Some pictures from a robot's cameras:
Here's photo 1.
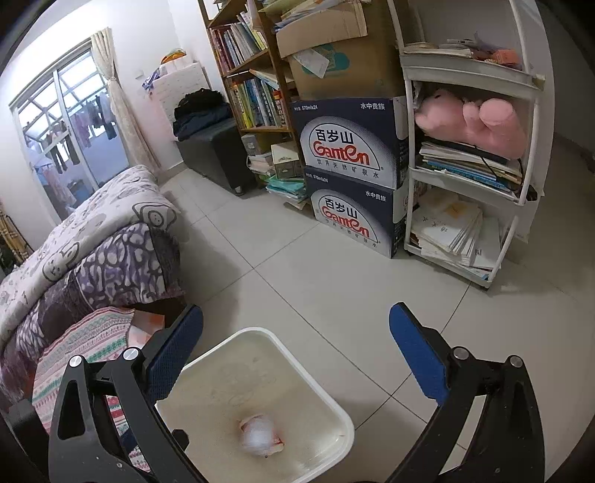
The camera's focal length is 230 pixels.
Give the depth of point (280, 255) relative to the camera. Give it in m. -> roughly 0.824 m
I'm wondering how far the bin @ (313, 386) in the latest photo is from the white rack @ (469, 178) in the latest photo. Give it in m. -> roughly 0.475 m
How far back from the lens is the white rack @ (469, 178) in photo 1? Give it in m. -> roughly 0.368 m
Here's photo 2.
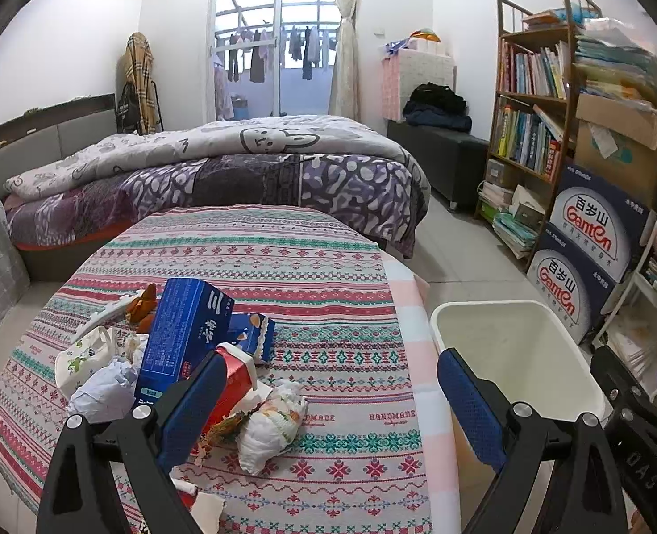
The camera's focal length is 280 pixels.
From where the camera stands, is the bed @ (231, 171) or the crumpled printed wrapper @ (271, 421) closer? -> the crumpled printed wrapper
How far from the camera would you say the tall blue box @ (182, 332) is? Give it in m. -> roughly 0.219 m
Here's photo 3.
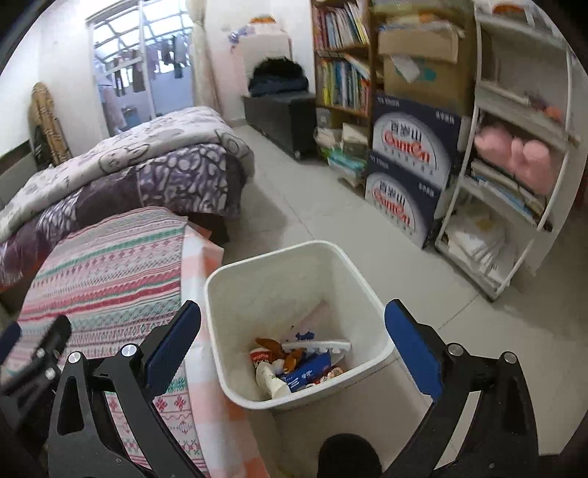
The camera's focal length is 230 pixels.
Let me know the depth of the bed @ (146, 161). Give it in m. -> roughly 0.555 m
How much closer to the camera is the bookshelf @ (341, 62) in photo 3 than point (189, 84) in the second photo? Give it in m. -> 1.212 m
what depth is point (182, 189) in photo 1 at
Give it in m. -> roughly 1.729 m
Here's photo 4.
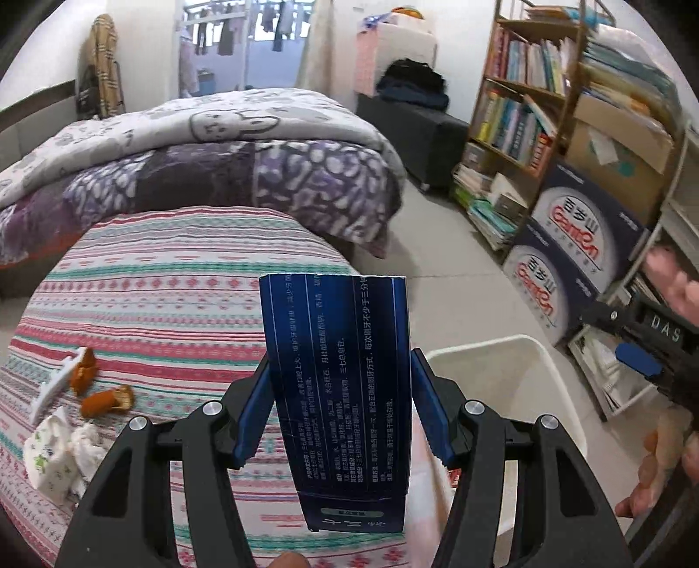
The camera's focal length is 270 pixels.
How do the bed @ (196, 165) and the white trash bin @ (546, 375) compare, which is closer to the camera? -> the white trash bin
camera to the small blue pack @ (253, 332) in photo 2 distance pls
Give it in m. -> roughly 0.263 m
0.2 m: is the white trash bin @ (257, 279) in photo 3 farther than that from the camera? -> yep
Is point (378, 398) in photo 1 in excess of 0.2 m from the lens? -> yep
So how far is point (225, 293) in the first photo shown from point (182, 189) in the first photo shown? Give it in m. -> roughly 1.380 m
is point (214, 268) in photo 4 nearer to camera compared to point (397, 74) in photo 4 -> yep
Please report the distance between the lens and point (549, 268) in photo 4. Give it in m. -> roughly 0.660 m
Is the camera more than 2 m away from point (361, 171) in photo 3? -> nope
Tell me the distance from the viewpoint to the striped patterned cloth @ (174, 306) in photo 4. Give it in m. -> roughly 0.282 m
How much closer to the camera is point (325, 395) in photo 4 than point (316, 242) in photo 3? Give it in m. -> 0.280 m
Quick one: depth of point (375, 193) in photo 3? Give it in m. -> roughly 0.874 m
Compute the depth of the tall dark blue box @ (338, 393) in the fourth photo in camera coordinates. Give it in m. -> roughly 0.098 m
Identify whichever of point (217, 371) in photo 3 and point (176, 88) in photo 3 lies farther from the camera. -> point (176, 88) in photo 3
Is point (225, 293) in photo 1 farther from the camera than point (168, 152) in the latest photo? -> yep
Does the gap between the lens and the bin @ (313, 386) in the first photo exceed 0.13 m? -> yep
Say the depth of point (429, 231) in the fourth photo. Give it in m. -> roughly 0.993 m
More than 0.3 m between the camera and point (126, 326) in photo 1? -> yep
